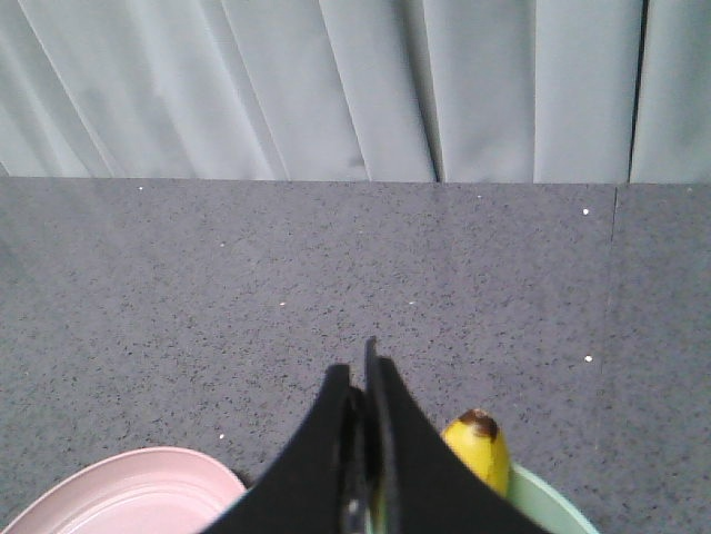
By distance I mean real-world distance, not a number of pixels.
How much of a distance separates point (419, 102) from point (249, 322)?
0.292 metres

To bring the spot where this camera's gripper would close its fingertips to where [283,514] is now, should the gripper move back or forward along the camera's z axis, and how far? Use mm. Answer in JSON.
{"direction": "back", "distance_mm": 52}

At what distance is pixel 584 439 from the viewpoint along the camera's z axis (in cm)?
35.2

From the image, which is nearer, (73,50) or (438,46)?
(438,46)

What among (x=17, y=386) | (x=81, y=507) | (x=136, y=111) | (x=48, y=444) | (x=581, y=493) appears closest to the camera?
(x=581, y=493)

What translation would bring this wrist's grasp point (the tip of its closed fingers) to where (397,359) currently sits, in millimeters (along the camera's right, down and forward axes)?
(33, 53, 321)

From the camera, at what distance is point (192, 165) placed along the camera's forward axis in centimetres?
77.5

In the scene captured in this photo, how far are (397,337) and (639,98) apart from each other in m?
0.311

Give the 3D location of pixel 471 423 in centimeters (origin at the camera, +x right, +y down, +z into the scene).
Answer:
(5.1, 7.2, 23.3)

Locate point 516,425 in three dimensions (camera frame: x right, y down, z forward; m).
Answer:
(0.110, 0.115, 0.371)

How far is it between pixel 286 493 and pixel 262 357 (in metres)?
0.413

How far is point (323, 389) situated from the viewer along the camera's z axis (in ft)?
0.325

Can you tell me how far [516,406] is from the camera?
382 millimetres

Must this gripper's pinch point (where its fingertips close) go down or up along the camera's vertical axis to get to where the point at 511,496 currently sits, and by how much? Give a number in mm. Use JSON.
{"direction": "down", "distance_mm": 76}

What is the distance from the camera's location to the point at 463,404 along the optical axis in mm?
392

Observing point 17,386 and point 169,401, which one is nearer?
point 169,401

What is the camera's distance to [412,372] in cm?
42.5

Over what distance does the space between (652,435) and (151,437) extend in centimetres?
35.5

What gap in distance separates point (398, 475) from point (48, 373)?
1.772ft

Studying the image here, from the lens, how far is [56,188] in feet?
2.865

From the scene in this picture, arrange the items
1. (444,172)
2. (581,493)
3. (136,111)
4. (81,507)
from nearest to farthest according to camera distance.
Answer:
(581,493) < (81,507) < (444,172) < (136,111)

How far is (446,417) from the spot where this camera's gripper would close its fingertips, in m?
0.289

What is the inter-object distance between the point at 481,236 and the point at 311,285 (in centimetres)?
17.4

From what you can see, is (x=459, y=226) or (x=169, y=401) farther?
(x=459, y=226)

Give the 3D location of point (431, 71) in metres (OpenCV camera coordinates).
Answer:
(0.080, -0.184, 0.553)

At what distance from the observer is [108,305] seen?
58.7 centimetres

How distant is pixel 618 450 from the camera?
34.2 cm
